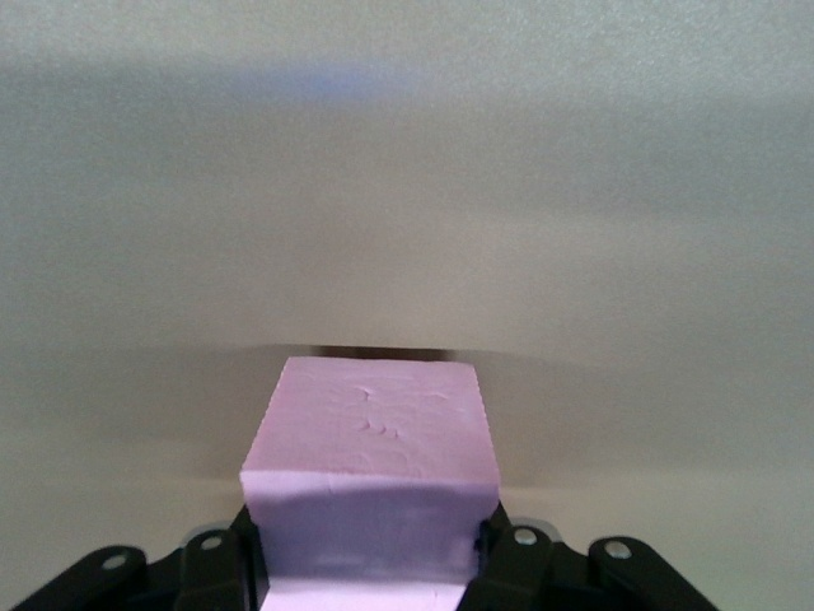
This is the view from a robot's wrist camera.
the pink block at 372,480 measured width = 60mm.
